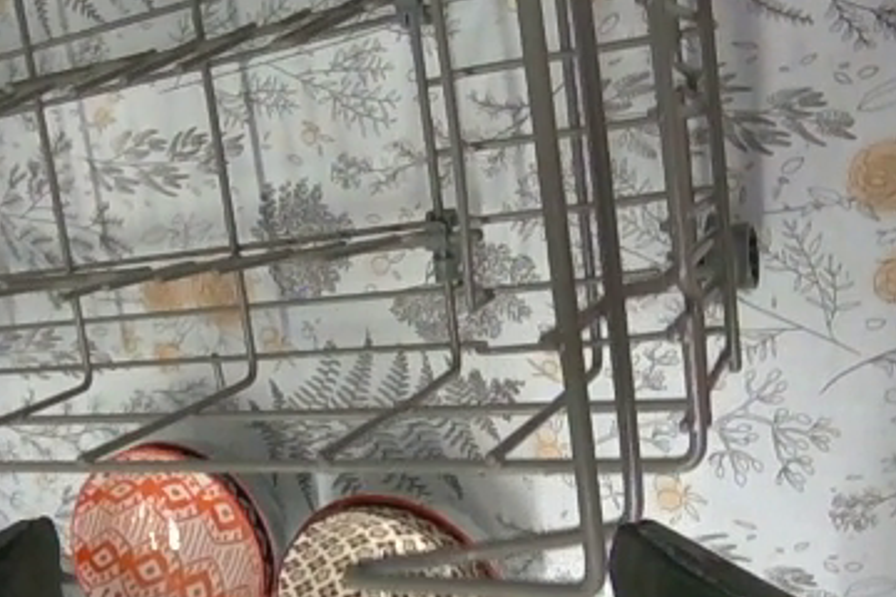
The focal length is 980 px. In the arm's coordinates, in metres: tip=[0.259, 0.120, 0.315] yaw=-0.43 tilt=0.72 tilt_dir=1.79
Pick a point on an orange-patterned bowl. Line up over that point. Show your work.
Orange-patterned bowl: pixel (170, 543)
Going straight down, the gripper lands at: (686, 203)
Error right in the picture ≈ -0.253 m
Error up in the picture ≈ -0.205 m
Picture right, in the arm's axes = (cos(yaw), sin(yaw)) = (cos(-0.43), sin(-0.43)) = (0.909, -0.417)
Picture up, in the arm's axes = (-sin(yaw), cos(yaw)) = (0.417, 0.909)
Move = error right × picture right + error up × picture up = -0.253 × (0.909, -0.417) + (-0.205) × (0.417, 0.909) = (-0.315, -0.081) m
Target = tip + move = (0.259, 0.120) + (-0.315, -0.081) = (-0.056, 0.039) m
Length of the move = √((-0.315)² + (-0.081)²) = 0.325 m
Lined up before the move (within 0.02 m)? 0.325 ≥ 0.02, so no
